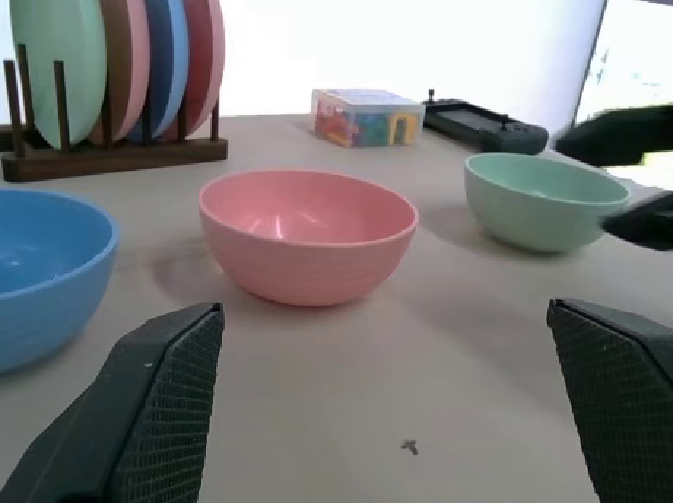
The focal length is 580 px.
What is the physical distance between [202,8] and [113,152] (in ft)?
0.509

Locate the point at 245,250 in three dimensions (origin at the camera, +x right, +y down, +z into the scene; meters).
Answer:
(-0.048, -0.001, 0.309)

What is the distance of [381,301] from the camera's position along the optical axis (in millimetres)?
357

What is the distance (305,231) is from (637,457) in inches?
13.73

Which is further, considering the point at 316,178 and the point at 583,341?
the point at 316,178

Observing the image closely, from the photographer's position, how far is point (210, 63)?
530 mm

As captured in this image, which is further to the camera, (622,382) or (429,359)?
(429,359)

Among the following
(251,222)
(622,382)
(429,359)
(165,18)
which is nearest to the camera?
(622,382)

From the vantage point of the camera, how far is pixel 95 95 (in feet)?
1.649

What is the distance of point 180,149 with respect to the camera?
0.587 m

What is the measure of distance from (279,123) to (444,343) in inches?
22.70

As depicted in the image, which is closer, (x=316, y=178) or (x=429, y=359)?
(x=429, y=359)

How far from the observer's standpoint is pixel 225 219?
374 millimetres

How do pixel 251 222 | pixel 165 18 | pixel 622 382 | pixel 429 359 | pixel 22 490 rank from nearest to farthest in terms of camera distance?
pixel 22 490 < pixel 622 382 < pixel 429 359 < pixel 251 222 < pixel 165 18

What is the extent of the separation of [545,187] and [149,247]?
0.338 m

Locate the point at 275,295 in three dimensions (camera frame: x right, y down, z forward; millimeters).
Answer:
(-35, 25, 329)

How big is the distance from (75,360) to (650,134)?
308mm

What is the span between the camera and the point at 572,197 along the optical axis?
49.6 centimetres

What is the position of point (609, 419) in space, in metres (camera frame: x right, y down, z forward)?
(0.039, 0.024, 0.082)

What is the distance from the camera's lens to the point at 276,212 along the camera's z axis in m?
0.411

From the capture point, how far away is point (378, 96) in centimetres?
76.9

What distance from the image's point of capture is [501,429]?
0.835 ft

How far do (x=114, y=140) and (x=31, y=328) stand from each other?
0.341m
